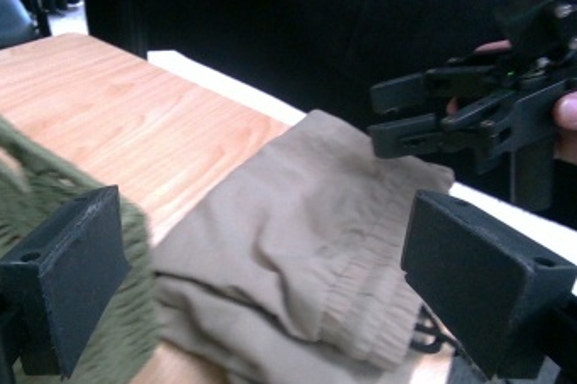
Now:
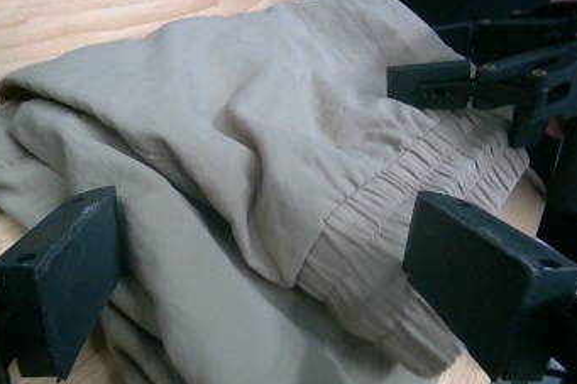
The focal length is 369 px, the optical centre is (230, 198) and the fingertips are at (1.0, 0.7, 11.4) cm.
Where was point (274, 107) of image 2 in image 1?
[283, 237]
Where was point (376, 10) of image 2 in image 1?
[329, 133]
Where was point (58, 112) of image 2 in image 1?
[178, 282]
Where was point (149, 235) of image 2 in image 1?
[246, 337]
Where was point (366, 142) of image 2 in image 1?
[342, 235]
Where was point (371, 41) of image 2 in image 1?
[331, 154]
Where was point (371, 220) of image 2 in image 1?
[348, 297]
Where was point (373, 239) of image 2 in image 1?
[350, 308]
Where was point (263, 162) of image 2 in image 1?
[285, 279]
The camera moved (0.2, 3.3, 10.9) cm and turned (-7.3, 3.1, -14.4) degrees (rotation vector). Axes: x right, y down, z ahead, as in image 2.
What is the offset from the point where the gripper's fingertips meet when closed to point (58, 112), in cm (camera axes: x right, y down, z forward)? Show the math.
Same point in image 1: (178, 282)
Lens distortion: small
Without the rotation = (178, 282) rotated by (7.3, -3.1, 14.4) degrees = (145, 217)
Disparity in y = 217 - 112 = 105 px
Pixels from centre = 217 - 198 = 19 px
Depth = (focal length * move down - pixels from centre * move ahead) / disparity = (369 * 3.3 - 19 * 10.9) / 105 = (1217.7 - 207.1) / 105 = 1010.6 / 105 = 9.6 cm
Right of the camera = (x - centre x) * depth / focal length = (58 - 230) * 9.6 / 369 = -4.5 cm
Down from the camera = (y - centre y) * depth / focal length = (112 - 198) * 9.6 / 369 = -2.2 cm
Offset = (right, down, depth) - fingertips = (-4.5, -2.2, 9.6) - (1.0, 0.7, 11.4) = (-5.5, -2.9, -1.8) cm
Would the fingertips close on that exact spot? no
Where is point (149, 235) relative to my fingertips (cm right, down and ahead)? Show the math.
Same point in image 1: (246, 337)
Lens distortion: small
Without the rotation = (246, 337) rotated by (7.3, -3.1, 14.4) degrees = (198, 283)
Disparity in x = 198 - 149 = 49 px
Pixels from centre = 198 - 230 = -32 px
Depth = (focal length * move right - pixels from centre * move ahead) / disparity = (369 * 0.2 - (-32) * 10.9) / 49 = (73.8 - (-348.8)) / 49 = 422.6 / 49 = 8.6 cm
Right of the camera = (x - centre x) * depth / focal length = (149 - 230) * 8.6 / 369 = -1.9 cm
Down from the camera = (y - centre y) * depth / focal length = (235 - 198) * 8.6 / 369 = 0.9 cm
Offset = (right, down, depth) - fingertips = (-1.9, 0.9, 8.6) - (1.0, 0.7, 11.4) = (-2.9, 0.2, -2.8) cm
Would the fingertips close on that exact spot? maybe
